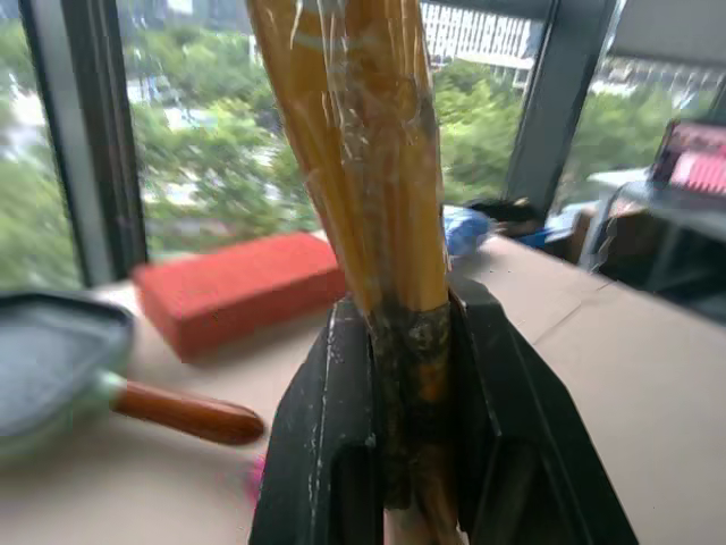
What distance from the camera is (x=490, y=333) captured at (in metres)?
0.067

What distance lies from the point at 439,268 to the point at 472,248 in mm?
692

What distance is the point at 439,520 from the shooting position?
0.235ft

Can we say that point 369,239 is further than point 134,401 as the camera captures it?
No

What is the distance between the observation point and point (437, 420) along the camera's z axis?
0.070m

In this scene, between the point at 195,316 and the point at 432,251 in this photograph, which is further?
the point at 195,316

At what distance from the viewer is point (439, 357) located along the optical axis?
6.8cm

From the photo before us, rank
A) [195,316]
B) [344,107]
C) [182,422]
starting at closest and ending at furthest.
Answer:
[344,107]
[182,422]
[195,316]

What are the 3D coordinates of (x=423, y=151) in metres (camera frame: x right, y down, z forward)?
(0.008, -0.017, 0.061)

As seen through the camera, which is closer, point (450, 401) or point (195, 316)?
point (450, 401)

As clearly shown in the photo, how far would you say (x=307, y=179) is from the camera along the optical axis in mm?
63

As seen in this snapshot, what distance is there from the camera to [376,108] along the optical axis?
0.058 metres

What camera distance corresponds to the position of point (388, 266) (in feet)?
0.211

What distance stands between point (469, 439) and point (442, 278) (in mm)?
24

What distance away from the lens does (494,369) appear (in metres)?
0.062

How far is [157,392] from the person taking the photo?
0.328 metres

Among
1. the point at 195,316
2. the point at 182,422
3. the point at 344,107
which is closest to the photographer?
the point at 344,107

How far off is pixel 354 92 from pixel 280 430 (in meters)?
0.046

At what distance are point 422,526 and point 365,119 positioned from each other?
0.065 meters

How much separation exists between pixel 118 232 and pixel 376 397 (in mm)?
980

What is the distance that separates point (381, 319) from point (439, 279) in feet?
0.035

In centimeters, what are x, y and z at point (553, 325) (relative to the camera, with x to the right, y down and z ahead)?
(25.0, 6.7, 58.8)

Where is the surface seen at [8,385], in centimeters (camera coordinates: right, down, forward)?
(-27.2, 8.5, 33.8)
